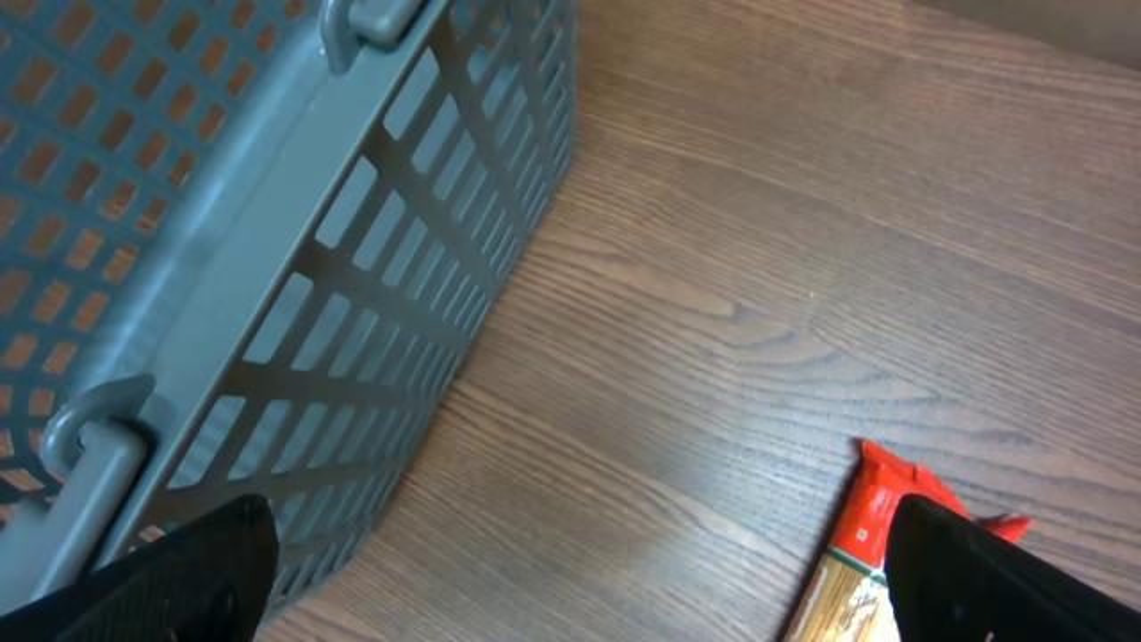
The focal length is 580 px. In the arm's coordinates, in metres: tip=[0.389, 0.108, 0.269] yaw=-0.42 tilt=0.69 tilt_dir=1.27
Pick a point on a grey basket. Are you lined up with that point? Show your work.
Grey basket: at (282, 161)
Where the gripper would land if it went straight down: (612, 476)
Error right in the picture ~ -0.072 m
Error up in the picture ~ 0.080 m
Picture right, in the arm's axes = (cos(yaw), sin(yaw)) = (cos(-0.42), sin(-0.42)) = (0.913, -0.408)
Picture up, in the arm's axes = (-sin(yaw), cos(yaw)) = (0.408, 0.913)
Move = error right * picture right + error up * picture up = -0.072 * (0.913, -0.408) + 0.080 * (0.408, 0.913) = (-0.033, 0.102) m
New position = tip + move = (0.389, 0.108) + (-0.033, 0.102) = (0.356, 0.210) m
Length of the move = sqrt((-0.033)**2 + 0.102**2) = 0.107 m
Lined up (within 0.02 m)? 0.107 >= 0.02, so no
